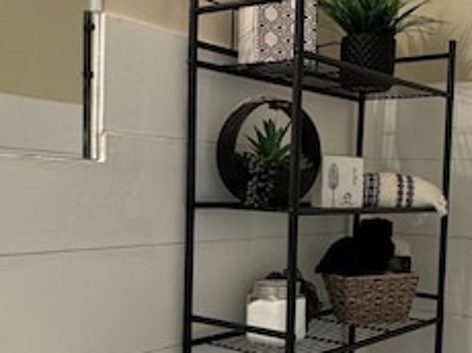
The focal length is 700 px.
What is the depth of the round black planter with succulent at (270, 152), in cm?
139.6
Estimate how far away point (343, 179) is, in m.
1.424
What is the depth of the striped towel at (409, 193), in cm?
154.0
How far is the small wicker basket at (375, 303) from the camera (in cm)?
147.4
